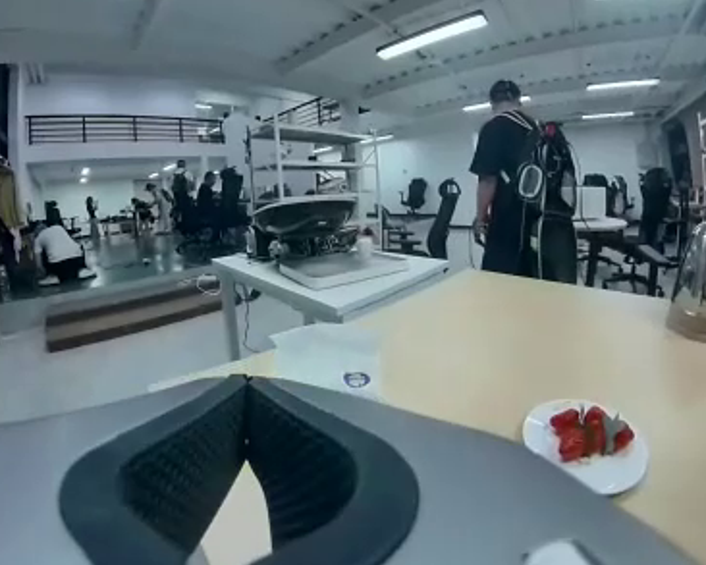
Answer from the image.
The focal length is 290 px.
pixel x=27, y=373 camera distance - 1124 millimetres
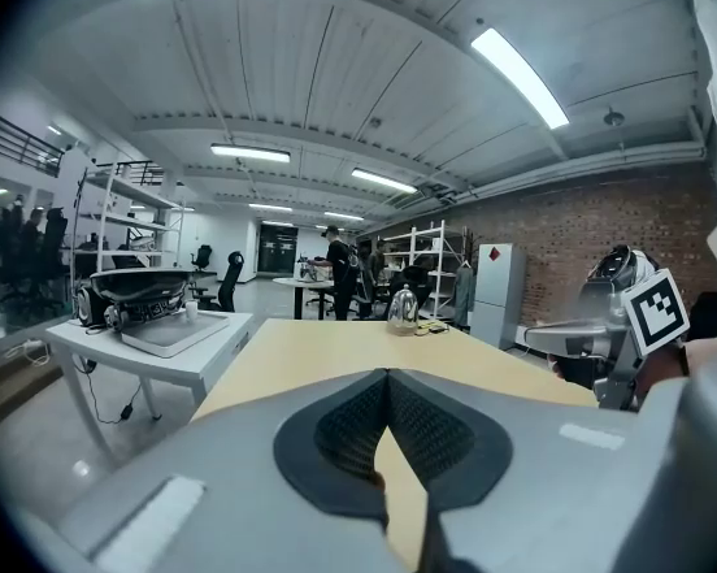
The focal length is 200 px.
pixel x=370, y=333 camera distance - 904 millimetres
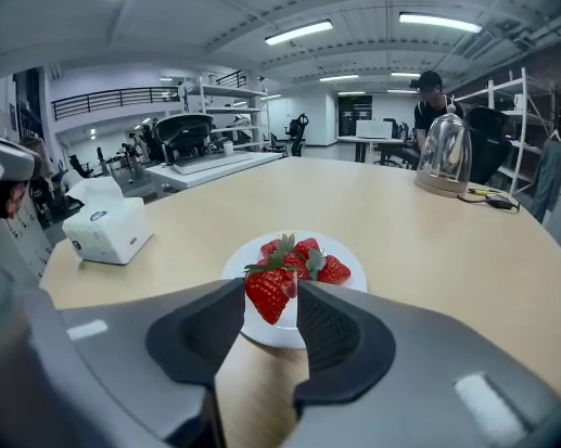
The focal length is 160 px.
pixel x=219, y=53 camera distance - 2300 millimetres
